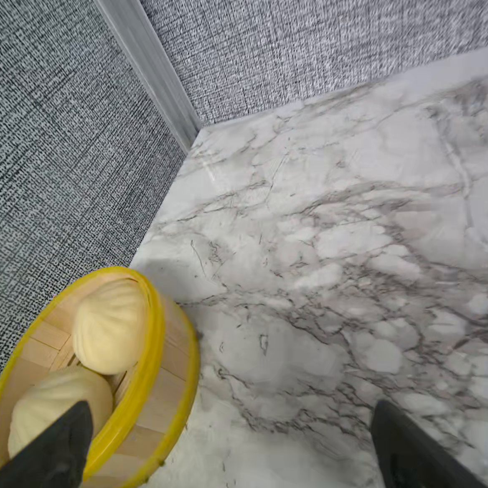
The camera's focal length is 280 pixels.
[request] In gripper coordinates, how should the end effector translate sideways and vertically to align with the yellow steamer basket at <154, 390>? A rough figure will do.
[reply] 4 centimetres to the left, 6 centimetres down
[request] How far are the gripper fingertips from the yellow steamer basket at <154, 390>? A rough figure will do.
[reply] 9 centimetres
